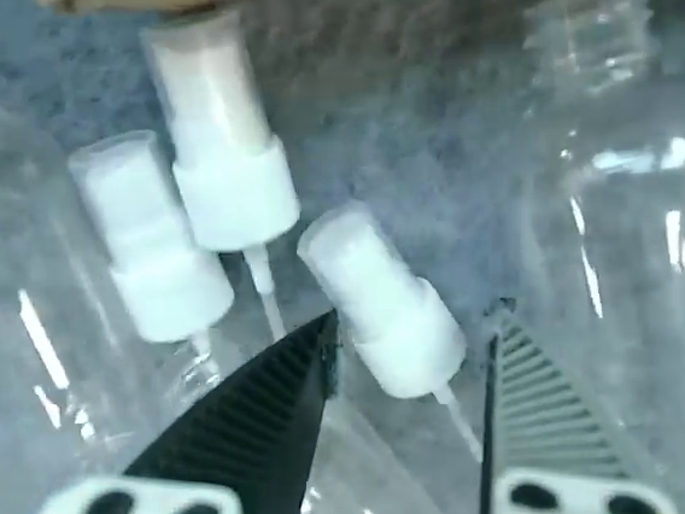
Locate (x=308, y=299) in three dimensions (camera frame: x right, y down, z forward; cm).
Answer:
(-0.9, 1.1, 13.5)

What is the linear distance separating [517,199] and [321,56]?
0.053 meters

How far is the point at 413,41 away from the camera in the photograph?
109 millimetres

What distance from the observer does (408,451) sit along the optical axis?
15.3cm

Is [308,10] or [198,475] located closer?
[198,475]

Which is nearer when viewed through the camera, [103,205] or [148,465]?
[148,465]

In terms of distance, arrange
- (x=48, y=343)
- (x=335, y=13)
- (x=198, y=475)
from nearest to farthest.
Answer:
(x=198, y=475) → (x=335, y=13) → (x=48, y=343)

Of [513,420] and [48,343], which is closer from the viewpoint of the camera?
[513,420]

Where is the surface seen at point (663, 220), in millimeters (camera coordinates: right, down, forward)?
(72, -8, 120)

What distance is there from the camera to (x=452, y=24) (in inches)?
4.21

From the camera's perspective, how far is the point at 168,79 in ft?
0.333

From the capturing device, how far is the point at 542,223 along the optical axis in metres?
0.123

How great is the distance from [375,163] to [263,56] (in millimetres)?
32

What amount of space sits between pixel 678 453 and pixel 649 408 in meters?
0.019

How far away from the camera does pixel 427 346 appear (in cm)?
11.7

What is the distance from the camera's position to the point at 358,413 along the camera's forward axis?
0.489 feet

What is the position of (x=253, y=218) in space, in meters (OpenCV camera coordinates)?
(-0.018, -0.008, 0.109)

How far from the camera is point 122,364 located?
14.8 cm

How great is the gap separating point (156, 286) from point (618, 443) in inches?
3.59

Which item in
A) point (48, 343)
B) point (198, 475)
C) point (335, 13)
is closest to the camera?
point (198, 475)

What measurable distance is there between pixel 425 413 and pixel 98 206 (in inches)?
3.76

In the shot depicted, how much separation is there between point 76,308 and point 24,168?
0.037 m

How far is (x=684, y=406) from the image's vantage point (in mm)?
141
